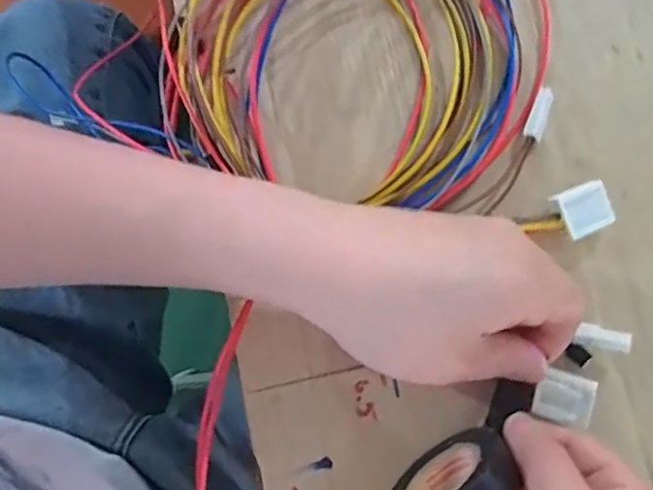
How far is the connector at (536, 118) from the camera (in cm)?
28.2
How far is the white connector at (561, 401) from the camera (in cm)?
24.8
